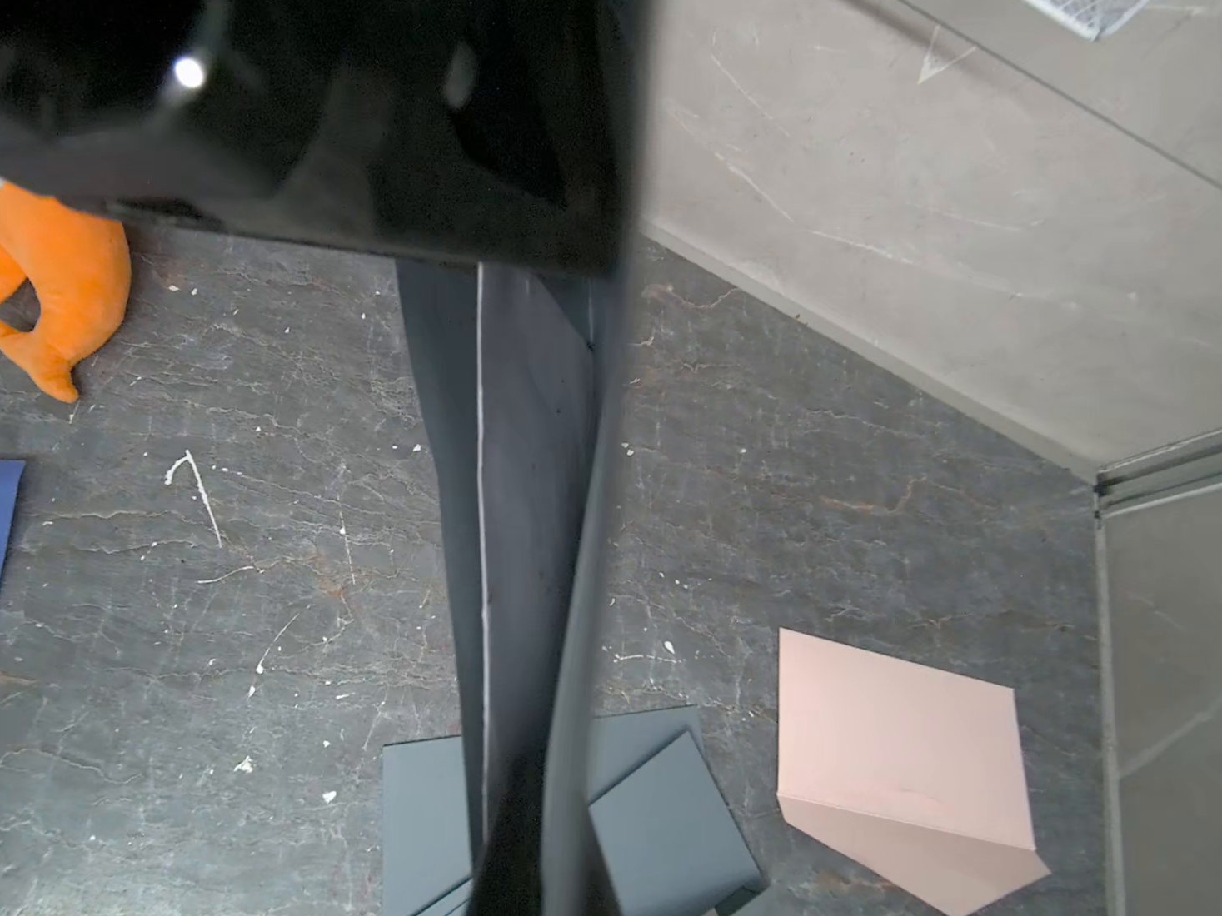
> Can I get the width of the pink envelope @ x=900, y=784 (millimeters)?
155
